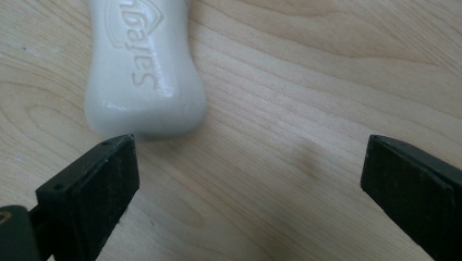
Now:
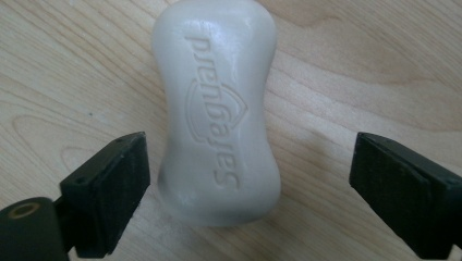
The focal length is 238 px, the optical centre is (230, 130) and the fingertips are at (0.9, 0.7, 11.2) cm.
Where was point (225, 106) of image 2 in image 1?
[141, 14]
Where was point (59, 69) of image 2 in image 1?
out of view
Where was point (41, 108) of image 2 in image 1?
out of view
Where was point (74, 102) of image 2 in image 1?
[7, 37]
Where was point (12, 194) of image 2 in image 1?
out of view
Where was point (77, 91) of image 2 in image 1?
[11, 27]
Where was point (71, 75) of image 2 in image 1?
[5, 11]
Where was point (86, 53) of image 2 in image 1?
out of view
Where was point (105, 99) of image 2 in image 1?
[39, 34]
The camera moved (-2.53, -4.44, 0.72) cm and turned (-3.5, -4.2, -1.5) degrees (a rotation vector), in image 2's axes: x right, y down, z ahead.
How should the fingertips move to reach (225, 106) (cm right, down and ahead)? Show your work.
Match in image 1: (141, 14)
Lens distortion: small
Without the rotation = (141, 14) rotated by (3.5, 4.2, 1.5) degrees = (161, -4)
Shift in y = -4 − 106 = -110 px
Pixels from centre = -4 − 130 = -134 px
Depth = (focal length × move down − pixels from centre × move ahead) / shift = (238 × (-4.44) − (-134) × 0.72) / (-110) = (-1056.72 − (-96.48)) / (-110) = -960.24 / (-110) = 8.7 cm
Right of the camera = (x − centre x) × depth / focal length = (225 − 230) × 8.7 / 238 = -0.2 cm
Down from the camera = (y − centre y) × depth / focal length = (106 − 130) × 8.7 / 238 = -0.9 cm
Offset = (right, down, depth) − fingertips = (-0.2, -0.9, 8.7) − (0.9, 0.7, 11.2) = (-1.1, -1.6, -2.5) cm
Between the fingers? no
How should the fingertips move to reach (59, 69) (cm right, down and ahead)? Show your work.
Match in image 1: out of view, so can't triangulate
Depth by eye ≈ 11.9 cm
Right of the camera ≈ -8.7 cm
Down from the camera ≈ -3.1 cm
Offset = (right, down, depth) − fingertips = (-8.7, -3.1, 11.9) − (0.9, 0.7, 11.2) = (-9.6, -3.8, 0.7) cm
Between the fingers? no
